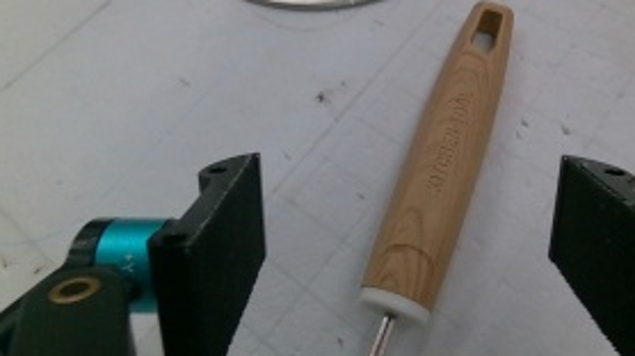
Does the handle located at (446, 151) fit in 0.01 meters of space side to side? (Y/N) N.
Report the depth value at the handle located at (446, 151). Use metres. 0.155 meters.
